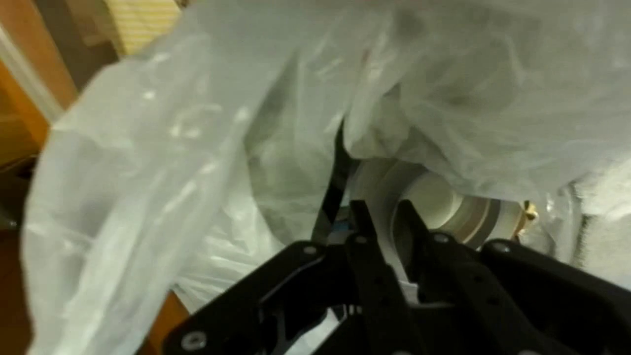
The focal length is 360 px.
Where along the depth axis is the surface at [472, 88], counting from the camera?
I'd estimate 0.138 m.
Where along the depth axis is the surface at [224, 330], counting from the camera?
I'd estimate 0.085 m.
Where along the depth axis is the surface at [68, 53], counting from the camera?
I'd estimate 0.339 m.
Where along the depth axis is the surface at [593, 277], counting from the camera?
I'd estimate 0.105 m.
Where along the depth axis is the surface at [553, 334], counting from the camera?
I'd estimate 0.104 m.
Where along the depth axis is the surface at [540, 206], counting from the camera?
I'd estimate 0.218 m.
